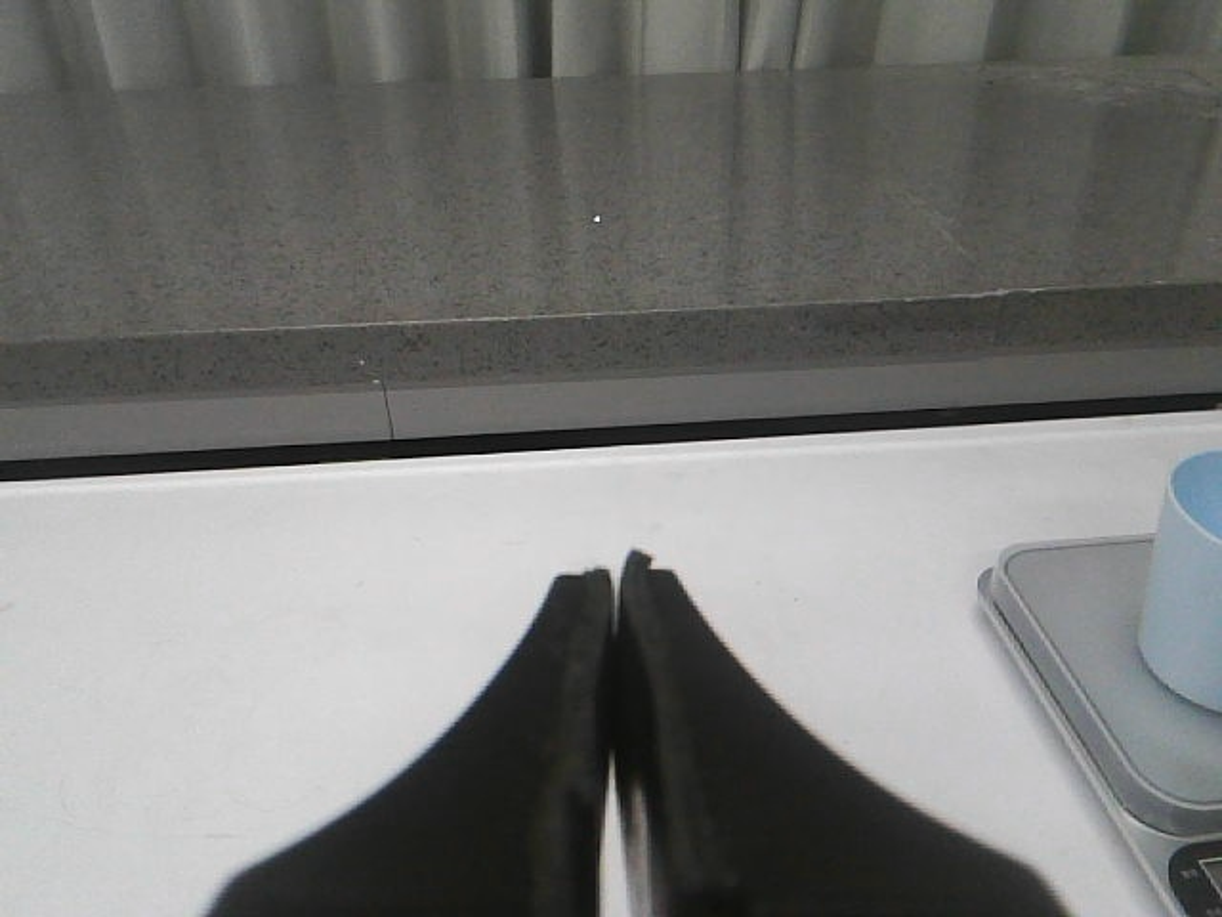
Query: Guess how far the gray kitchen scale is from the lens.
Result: 417mm
